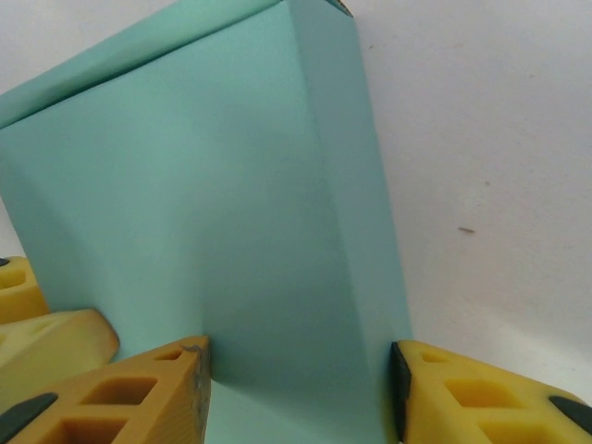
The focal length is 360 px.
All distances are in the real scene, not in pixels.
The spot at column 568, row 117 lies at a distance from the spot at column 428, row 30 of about 0.036 m.
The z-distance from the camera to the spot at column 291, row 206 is 0.067 m.
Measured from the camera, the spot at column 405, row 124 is 0.091 m away.
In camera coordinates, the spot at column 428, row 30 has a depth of 0.083 m.
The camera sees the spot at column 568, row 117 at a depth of 0.077 m.
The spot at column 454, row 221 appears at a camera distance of 0.093 m.
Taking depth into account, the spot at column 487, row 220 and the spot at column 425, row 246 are 0.017 m apart.
